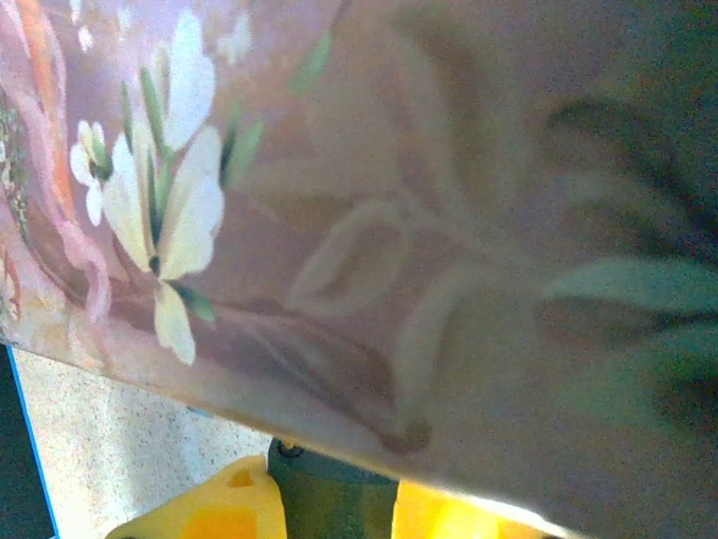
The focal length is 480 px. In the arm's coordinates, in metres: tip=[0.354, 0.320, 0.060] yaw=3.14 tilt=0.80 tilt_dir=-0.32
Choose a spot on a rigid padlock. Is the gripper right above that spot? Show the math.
Rigid padlock: at (327, 521)
Where the gripper would land: (461, 398)
Offset right in the picture ≈ 0.018 m (measured in the arm's xy plane; from this camera angle, the point appears left of the landing spot)
Offset up in the picture ≈ 0.011 m (measured in the arm's xy plane; from this camera angle, the point appears below the landing spot)
Picture right, in the arm's axes = (cos(yaw), sin(yaw)) = (cos(3.14), sin(3.14)) = (-1.000, 0.002)
Picture up, in the arm's axes = (-sin(yaw), cos(yaw)) = (-0.002, -1.000)
Move = offset right × picture right + offset up × picture up = 0.018 × (-1.000, 0.002) + 0.011 × (-0.002, -1.000) = (-0.018, -0.011) m
New position = tip + move = (0.354, 0.320) + (-0.018, -0.011) = (0.336, 0.309) m
Length of the move = √((-0.018)² + (-0.011)²) = 0.021 m
Lined up (within 0.02 m)? 0.021 ≥ 0.02, so no
